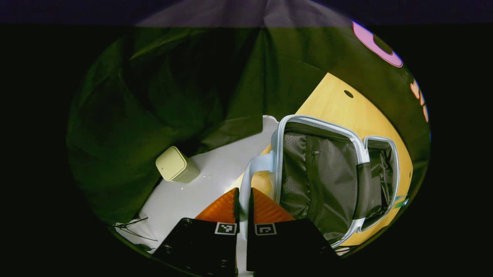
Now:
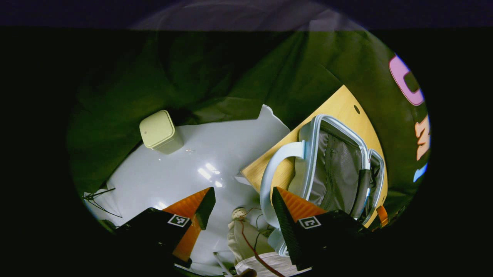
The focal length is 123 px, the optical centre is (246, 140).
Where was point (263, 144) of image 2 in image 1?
hidden
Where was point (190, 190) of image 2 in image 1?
hidden
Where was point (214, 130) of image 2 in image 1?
[225, 153]
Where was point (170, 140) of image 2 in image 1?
[185, 171]
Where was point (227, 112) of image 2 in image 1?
[231, 133]
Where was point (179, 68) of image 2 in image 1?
[168, 110]
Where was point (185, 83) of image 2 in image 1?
[179, 120]
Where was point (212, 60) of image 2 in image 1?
[193, 94]
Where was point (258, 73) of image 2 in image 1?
[244, 90]
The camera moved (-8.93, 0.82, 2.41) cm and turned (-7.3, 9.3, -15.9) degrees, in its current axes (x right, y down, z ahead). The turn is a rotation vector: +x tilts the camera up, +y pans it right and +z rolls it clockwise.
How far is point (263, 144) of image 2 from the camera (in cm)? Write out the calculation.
Match in image 1: hidden, so can't triangulate
Estimated depth ≈ 100.4 cm
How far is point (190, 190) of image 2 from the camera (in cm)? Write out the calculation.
Match in image 1: hidden, so can't triangulate
Estimated depth ≈ 73.6 cm
